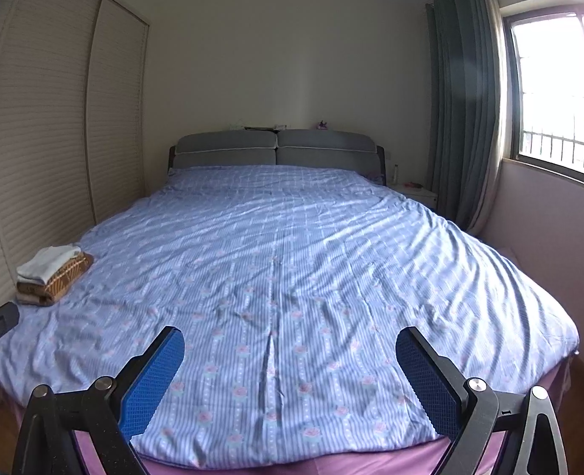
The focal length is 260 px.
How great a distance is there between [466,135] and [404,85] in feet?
2.99

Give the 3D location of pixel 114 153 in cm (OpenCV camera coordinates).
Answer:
(-151.7, -74.8, 178.7)

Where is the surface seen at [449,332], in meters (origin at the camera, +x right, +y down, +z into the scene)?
(0.328, 0.193, 0.445)

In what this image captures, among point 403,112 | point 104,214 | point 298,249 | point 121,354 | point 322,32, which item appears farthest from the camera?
point 403,112

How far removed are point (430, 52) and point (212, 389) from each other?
3142 mm

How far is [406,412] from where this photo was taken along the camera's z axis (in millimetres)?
305

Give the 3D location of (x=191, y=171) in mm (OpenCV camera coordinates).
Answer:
(-774, -517, 1885)

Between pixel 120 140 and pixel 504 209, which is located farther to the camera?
pixel 120 140

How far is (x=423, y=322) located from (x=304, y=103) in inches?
90.36

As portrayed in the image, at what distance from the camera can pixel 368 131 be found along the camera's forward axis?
235.5cm

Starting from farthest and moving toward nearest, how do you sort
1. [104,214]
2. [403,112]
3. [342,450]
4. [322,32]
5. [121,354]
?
1. [403,112]
2. [322,32]
3. [104,214]
4. [121,354]
5. [342,450]

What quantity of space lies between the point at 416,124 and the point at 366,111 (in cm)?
56.5

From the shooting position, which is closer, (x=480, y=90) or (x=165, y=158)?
(x=480, y=90)

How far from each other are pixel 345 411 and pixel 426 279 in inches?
17.23

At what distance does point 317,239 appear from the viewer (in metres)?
0.83

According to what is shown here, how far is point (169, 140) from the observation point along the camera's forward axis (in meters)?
2.28

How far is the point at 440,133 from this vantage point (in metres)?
2.06

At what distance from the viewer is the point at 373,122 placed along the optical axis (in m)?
2.32

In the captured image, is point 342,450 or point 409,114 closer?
point 342,450

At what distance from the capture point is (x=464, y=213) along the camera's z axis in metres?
1.78

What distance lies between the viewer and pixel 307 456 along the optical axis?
245mm

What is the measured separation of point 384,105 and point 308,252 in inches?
87.23

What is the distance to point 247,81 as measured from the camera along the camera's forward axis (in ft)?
7.04
